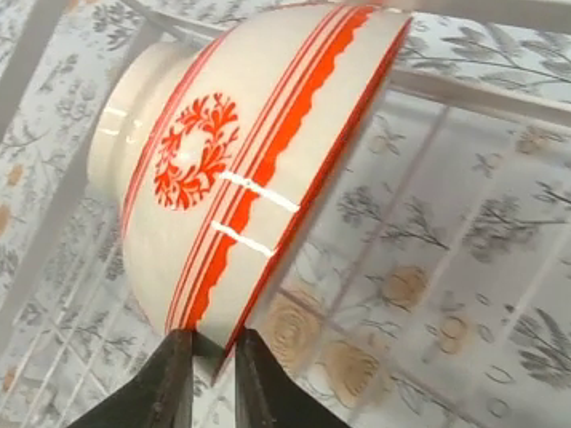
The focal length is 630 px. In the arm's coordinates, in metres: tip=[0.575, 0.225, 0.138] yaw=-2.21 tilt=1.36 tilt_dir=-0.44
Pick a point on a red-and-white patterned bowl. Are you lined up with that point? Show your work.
Red-and-white patterned bowl: at (243, 176)
Where the gripper would land, going straight down: (213, 343)
Gap right in the image ~ 0.022 m
Gap up in the image ~ 0.031 m
Image right, in the arm's axes = (cos(yaw), sin(yaw)) = (cos(-2.21), sin(-2.21)) = (-0.597, -0.803)
Image up, in the arm's axes = (-sin(yaw), cos(yaw)) = (0.803, -0.597)
Move = gap right * image right + gap up * image up = 0.022 * (-0.597, -0.803) + 0.031 * (0.803, -0.597) = (0.012, -0.036) m
New position = tip + move = (0.575, 0.225) + (0.012, -0.036) = (0.587, 0.189) m
Length of the move = sqrt(0.012**2 + (-0.036)**2) = 0.038 m
Lined up (within 0.02 m)? 0.038 >= 0.02, so no
